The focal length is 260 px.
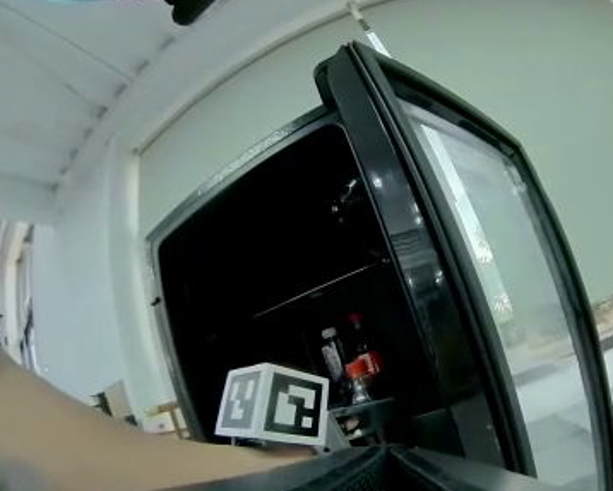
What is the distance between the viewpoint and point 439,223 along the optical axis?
15.3 cm

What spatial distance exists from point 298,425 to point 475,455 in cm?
14.8

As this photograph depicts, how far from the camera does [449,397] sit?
128mm

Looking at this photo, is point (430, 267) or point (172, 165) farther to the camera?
point (172, 165)

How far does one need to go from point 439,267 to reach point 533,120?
119.0 cm

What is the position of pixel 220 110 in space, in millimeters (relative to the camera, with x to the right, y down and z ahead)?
(-549, -826, 1619)

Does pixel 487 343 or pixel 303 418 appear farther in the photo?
pixel 303 418

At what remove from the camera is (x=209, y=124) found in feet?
5.33

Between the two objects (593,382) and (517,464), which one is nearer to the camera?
(517,464)

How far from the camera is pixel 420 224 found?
0.522ft

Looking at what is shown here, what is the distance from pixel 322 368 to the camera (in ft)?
1.76

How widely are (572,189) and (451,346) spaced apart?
42.75 inches

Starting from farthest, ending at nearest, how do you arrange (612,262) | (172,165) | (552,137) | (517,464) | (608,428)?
1. (172,165)
2. (552,137)
3. (612,262)
4. (608,428)
5. (517,464)

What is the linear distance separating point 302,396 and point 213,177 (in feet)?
0.97

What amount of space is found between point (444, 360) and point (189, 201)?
377 mm

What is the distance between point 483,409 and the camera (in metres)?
0.11

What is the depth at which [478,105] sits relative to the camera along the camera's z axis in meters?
0.92

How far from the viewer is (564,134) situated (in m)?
0.72

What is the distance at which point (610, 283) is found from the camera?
0.51m

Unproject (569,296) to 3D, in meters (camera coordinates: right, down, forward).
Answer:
(0.415, 0.058, 0.268)

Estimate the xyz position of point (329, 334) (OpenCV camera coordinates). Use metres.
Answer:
(0.043, 0.183, 0.514)

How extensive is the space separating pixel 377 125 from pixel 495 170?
275 millimetres

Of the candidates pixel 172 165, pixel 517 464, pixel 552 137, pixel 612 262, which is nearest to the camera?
pixel 517 464
